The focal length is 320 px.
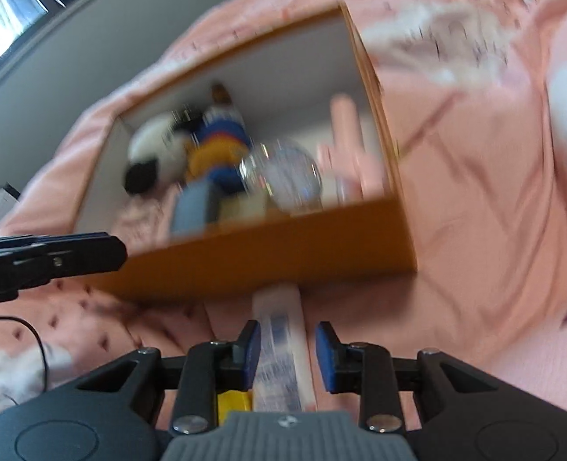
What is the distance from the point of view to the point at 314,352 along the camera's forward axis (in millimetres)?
228

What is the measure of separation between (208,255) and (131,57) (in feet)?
5.333

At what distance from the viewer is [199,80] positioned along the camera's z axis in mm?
328

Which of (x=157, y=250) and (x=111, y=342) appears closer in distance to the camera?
(x=157, y=250)

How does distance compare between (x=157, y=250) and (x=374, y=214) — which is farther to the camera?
(x=157, y=250)

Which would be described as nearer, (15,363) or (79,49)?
(15,363)

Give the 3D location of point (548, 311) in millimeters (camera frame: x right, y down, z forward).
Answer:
(168, 48, 154)

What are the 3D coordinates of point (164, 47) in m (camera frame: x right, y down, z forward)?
(-0.636, -0.989, 1.498)

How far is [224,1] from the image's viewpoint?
1.695 m

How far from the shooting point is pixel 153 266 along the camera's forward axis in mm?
232

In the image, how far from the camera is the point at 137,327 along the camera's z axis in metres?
0.298

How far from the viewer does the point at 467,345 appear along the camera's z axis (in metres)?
0.174

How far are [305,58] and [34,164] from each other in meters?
1.384

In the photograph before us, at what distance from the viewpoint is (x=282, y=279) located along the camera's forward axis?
0.248 m

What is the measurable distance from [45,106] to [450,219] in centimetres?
156.3

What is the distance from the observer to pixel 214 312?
0.293 metres

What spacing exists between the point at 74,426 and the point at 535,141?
32.3 centimetres
